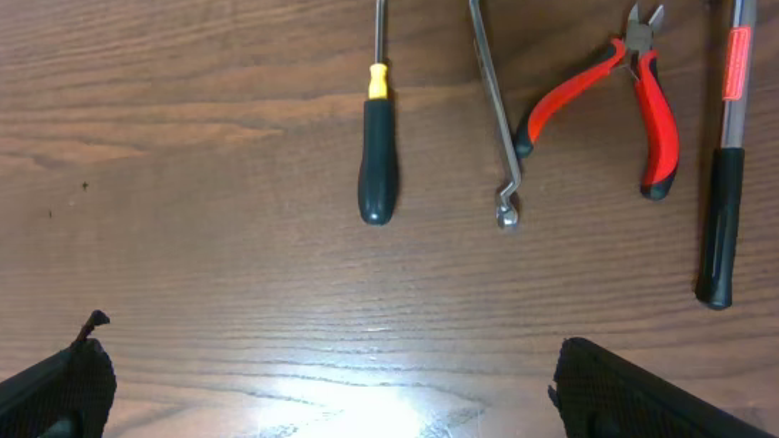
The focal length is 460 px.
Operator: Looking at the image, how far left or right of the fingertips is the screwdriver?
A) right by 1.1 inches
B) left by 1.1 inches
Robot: A)
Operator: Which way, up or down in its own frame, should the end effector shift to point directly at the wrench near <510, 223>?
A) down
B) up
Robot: A)
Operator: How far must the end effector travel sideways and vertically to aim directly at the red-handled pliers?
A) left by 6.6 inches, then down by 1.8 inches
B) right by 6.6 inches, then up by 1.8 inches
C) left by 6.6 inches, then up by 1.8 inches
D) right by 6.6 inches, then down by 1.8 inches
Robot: B)
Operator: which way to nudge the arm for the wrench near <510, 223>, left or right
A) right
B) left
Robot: A)
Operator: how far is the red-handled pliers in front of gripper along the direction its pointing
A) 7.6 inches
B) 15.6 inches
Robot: A)
